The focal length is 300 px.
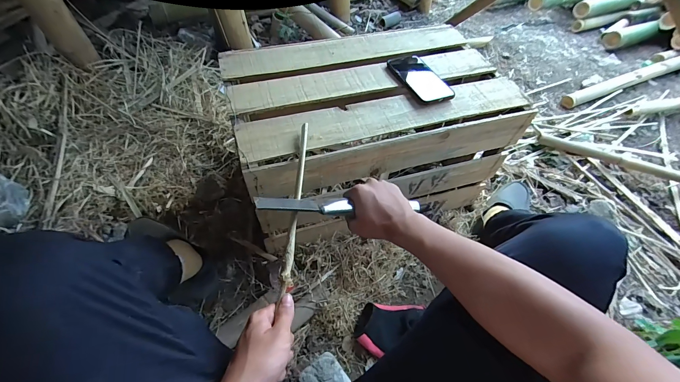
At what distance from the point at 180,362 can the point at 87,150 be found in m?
0.88

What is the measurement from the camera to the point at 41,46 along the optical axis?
1.18 metres

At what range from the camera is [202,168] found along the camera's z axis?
0.94m

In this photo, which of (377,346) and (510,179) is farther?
(510,179)

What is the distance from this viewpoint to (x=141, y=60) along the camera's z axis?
1.08 meters

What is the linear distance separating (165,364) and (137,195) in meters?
0.68

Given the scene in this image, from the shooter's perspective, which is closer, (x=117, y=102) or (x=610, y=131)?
(x=117, y=102)

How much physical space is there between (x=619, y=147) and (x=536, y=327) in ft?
3.77

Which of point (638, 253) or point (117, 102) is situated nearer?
point (638, 253)

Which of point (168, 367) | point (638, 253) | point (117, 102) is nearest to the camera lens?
point (168, 367)

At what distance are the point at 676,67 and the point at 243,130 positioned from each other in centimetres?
178.2

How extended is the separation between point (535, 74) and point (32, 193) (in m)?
1.86

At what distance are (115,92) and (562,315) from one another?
128.6 centimetres

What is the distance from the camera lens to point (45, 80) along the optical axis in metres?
0.95

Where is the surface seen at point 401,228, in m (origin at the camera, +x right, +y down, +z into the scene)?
(0.085, 0.052, 0.422)

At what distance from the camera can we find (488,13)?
178.7cm

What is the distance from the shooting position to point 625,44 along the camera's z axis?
1.56 meters

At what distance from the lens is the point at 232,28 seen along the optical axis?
1.17 meters

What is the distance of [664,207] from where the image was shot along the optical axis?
0.91 m

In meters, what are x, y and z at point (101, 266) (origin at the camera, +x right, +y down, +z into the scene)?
(-0.241, 0.076, 0.307)

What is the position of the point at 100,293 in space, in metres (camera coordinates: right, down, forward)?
(-0.223, 0.095, 0.282)

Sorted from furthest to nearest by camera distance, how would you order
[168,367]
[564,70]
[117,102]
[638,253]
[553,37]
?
[553,37] > [564,70] > [117,102] > [638,253] > [168,367]

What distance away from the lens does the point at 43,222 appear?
744 mm
